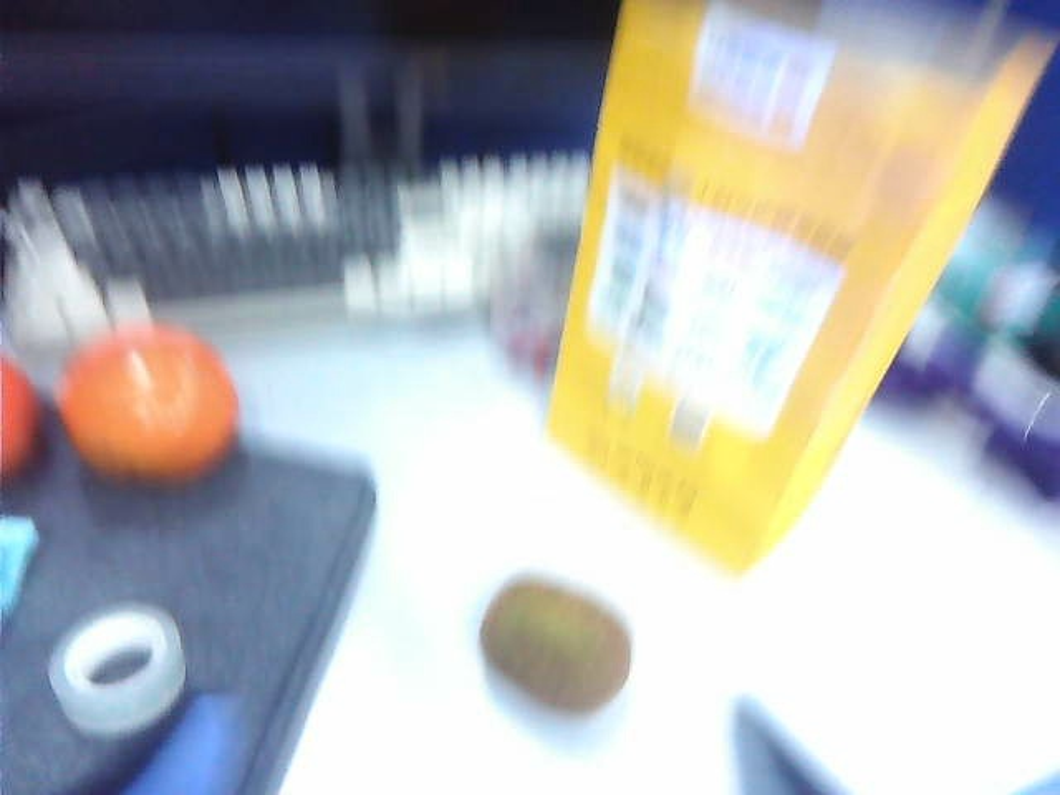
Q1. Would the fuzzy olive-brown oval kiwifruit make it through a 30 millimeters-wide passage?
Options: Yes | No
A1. No

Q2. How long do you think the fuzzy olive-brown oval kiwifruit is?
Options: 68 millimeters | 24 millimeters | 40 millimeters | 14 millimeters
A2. 68 millimeters

